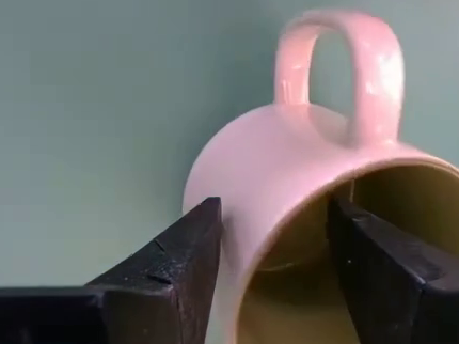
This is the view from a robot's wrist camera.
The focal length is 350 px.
Question: How far does the arm still need to advance before the fingertips are even with the handle located at (338,67)?
a: 177 mm
b: 90 mm
Answer: b

Question: Does the handle located at (338,67) appear on the left or right relative to the tool tip?
a: left
b: right
Answer: b

